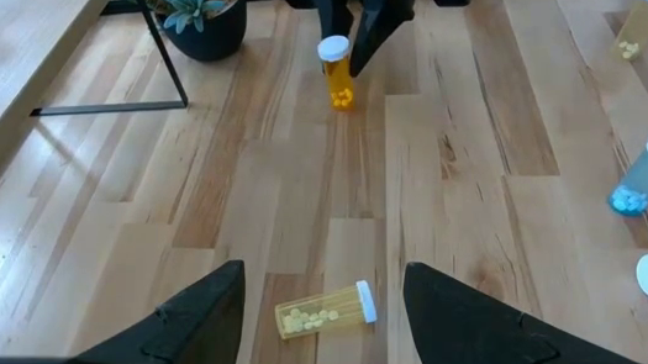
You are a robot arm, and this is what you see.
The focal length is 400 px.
Looking at the gripper camera image, is the pale yellowish bottle near (x=309, y=315) wider than 50 millimetres?
no
With the pale yellow bottle near (x=646, y=27) as the goal, is the required motion of the potted plant to the left or to the right in the image?
right
To get the pale yellowish bottle near (x=309, y=315) over to the potted plant, would it have to go right or left in the image?
left
If the yellow-orange bottle near (x=333, y=47) were picked up and set down at the pale yellow bottle near (x=646, y=27), which way would it have moved across the image: left or right?
right
